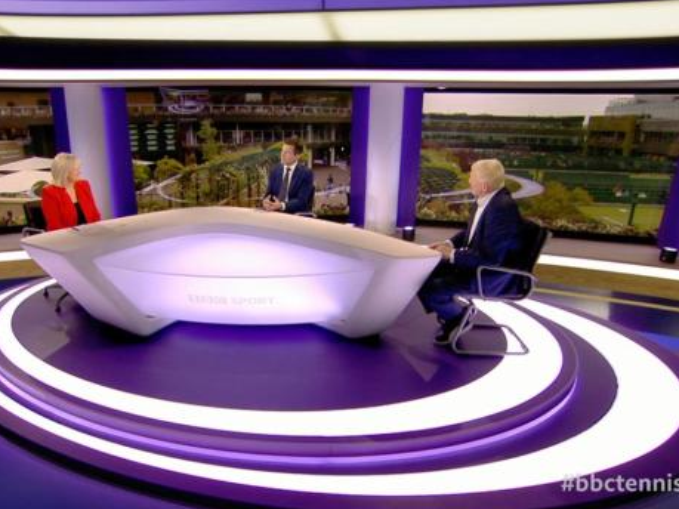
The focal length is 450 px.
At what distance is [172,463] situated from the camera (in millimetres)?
2069

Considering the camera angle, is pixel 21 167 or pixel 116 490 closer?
pixel 116 490

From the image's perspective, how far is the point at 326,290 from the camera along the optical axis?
9.52 feet

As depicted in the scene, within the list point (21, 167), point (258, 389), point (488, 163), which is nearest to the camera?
point (258, 389)

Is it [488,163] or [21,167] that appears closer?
[488,163]

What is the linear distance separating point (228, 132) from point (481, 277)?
544cm

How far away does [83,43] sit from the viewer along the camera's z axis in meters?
3.83

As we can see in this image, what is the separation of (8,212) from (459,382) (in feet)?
24.3

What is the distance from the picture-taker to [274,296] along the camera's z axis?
2939mm

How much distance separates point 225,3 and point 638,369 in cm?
388

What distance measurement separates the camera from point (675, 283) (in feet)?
18.4

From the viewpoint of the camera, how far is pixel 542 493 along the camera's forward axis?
80.6 inches

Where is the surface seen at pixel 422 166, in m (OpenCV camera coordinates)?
(1.36, -1.47, 7.62)

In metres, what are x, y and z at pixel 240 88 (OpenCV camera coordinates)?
(-1.59, -2.64, 6.98)

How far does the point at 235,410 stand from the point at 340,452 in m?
0.60

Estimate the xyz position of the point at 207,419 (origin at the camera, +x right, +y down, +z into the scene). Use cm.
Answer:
(-68, 85, 224)

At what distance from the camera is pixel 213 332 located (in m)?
3.18

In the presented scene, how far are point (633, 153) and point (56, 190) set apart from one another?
295 inches

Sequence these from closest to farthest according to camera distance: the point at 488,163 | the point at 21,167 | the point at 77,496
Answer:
1. the point at 77,496
2. the point at 488,163
3. the point at 21,167

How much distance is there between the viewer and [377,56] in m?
3.99

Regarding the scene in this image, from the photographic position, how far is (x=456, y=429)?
7.49ft

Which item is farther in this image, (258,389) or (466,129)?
(466,129)

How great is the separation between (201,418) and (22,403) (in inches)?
45.1
